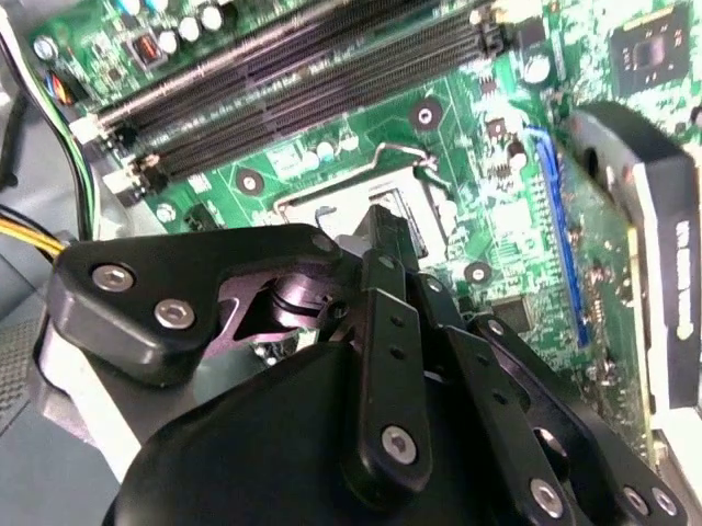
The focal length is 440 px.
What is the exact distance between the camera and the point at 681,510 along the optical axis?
8.2 centimetres

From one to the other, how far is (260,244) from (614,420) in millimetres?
170

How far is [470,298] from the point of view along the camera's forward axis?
0.202 meters

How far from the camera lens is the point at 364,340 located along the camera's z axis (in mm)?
84

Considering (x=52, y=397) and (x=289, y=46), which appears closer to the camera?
(x=52, y=397)

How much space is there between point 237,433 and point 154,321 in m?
0.023

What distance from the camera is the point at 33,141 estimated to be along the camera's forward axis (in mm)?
191

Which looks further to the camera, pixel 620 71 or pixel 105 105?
pixel 105 105

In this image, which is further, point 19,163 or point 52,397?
point 19,163

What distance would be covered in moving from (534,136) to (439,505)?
0.400 ft

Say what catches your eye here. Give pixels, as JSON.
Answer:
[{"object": "socket", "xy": [362, 202]}]

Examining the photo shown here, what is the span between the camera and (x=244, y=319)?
107mm

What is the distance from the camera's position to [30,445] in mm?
130

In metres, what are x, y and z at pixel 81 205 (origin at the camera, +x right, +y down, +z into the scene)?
(-0.114, -0.023, 0.183)

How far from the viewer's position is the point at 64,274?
6.9 cm

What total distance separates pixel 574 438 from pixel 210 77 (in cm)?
15.0

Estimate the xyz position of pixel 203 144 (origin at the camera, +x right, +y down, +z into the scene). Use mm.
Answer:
(-57, -45, 168)

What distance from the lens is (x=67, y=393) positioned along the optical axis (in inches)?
3.05
